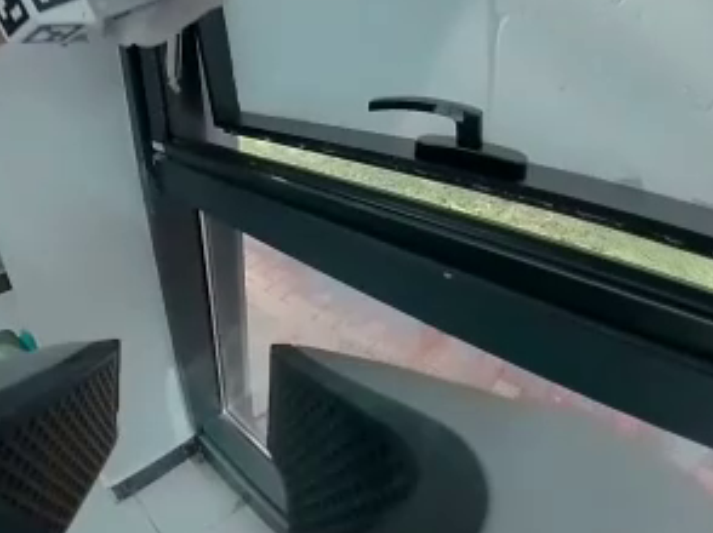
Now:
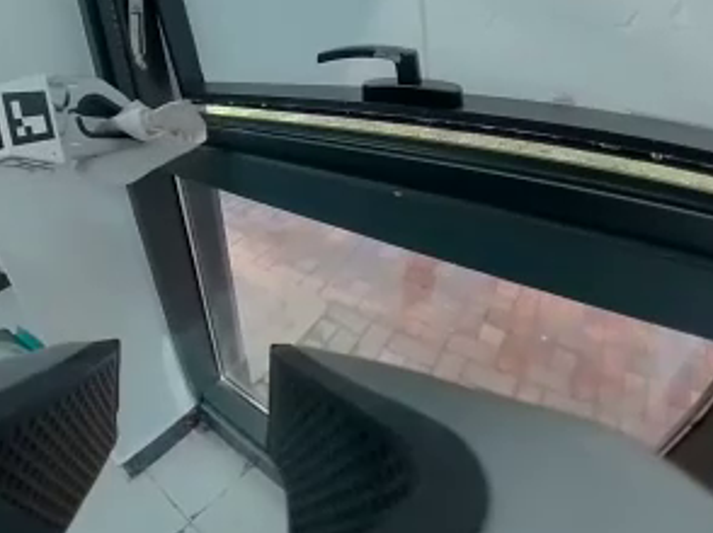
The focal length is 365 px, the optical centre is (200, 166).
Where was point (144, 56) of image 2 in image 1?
[178, 80]
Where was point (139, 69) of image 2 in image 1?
[172, 92]
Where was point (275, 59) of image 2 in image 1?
[321, 97]
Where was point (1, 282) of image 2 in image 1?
[5, 283]
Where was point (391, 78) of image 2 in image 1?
[449, 138]
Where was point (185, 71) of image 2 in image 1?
[220, 98]
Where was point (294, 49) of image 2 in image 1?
[345, 91]
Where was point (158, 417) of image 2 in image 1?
[154, 444]
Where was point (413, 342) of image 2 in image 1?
hidden
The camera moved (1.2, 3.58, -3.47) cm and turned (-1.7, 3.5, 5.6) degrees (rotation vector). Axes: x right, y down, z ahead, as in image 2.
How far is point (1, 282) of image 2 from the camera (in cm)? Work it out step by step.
In image 1: (5, 283)
Lens distortion: too large to triangulate
Estimated depth ≈ 154.5 cm
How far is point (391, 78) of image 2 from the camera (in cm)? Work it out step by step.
In image 1: (449, 138)
Lens distortion: too large to triangulate
Estimated depth ≈ 37.8 cm
